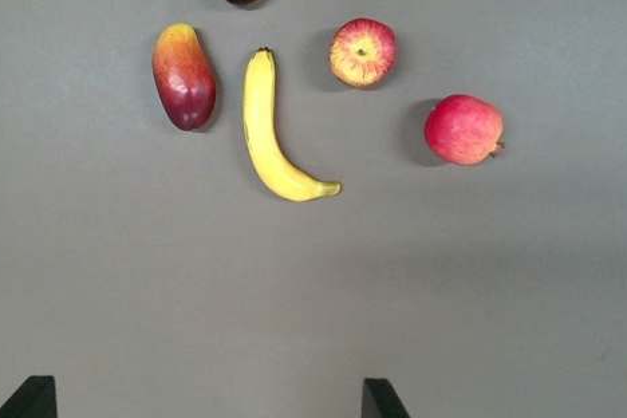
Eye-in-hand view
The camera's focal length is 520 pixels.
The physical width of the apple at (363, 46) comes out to 6.9 centimetres.
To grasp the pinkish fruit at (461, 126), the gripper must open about 7.7 centimetres.
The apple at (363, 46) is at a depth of 54.7 centimetres.
